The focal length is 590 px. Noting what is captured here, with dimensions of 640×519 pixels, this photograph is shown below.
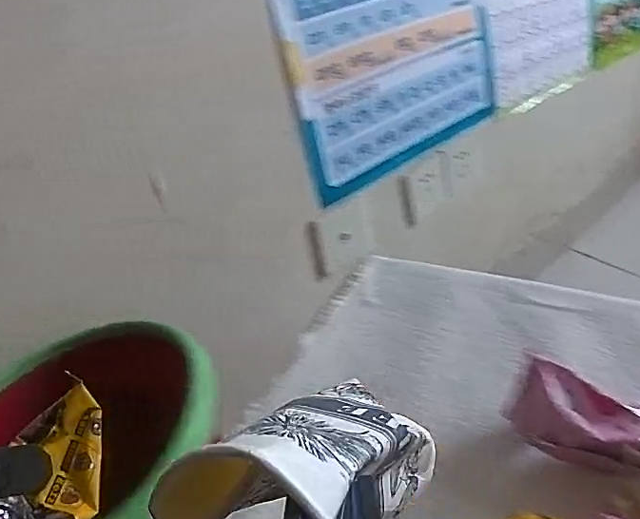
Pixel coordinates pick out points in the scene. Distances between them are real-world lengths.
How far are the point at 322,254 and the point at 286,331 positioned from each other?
11.5 centimetres

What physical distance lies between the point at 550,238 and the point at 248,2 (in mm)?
859

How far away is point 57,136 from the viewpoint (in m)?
0.51

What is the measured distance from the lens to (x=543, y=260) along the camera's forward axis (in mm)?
1203

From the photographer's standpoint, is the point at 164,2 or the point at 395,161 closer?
the point at 164,2

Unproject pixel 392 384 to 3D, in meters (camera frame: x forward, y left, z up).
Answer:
(0.403, -0.051, -0.088)

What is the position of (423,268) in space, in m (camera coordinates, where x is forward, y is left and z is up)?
(0.510, -0.091, -0.007)

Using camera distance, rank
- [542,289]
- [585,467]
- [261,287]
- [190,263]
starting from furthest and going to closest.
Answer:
[261,287]
[190,263]
[542,289]
[585,467]

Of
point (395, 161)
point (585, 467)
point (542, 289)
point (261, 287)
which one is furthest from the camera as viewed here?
point (395, 161)

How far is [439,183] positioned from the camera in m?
0.90

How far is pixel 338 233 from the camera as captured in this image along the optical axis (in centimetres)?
79.2

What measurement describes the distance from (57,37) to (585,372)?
20.70 inches

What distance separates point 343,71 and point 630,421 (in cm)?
55.1

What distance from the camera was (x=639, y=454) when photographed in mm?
263

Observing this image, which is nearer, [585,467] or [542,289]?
[585,467]

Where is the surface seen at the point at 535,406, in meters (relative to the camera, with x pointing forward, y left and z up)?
(0.320, -0.128, -0.084)

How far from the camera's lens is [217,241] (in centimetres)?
66.9

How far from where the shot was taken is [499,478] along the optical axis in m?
0.32

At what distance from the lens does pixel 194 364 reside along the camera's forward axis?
16.01 inches

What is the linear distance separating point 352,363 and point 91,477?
250 mm

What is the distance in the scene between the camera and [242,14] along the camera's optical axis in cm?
59.6

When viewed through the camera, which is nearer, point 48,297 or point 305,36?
point 48,297

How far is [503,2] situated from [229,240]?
60.9 centimetres
